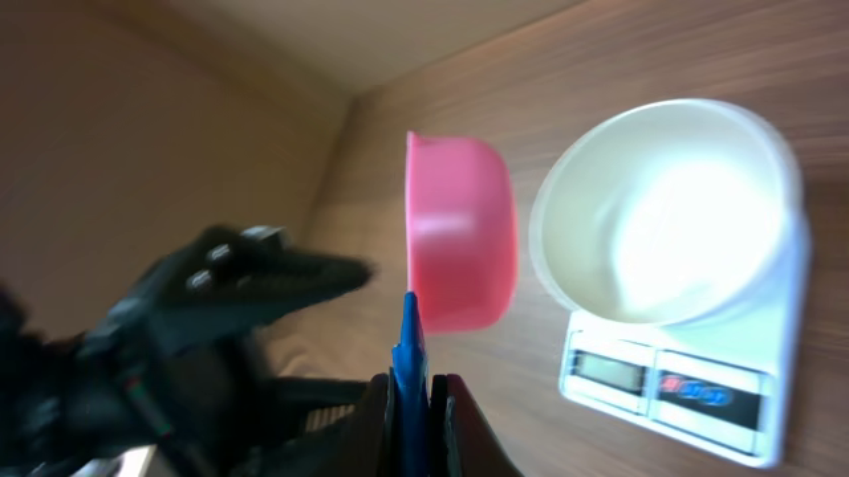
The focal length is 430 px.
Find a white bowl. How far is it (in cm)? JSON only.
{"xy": [667, 204], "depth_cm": 34.6}
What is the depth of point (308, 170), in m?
0.959
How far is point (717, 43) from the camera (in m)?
0.401
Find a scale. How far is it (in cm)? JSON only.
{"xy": [691, 378], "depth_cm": 31.2}
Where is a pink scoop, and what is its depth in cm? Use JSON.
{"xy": [460, 206], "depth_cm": 13.2}
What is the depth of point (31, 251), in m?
0.694
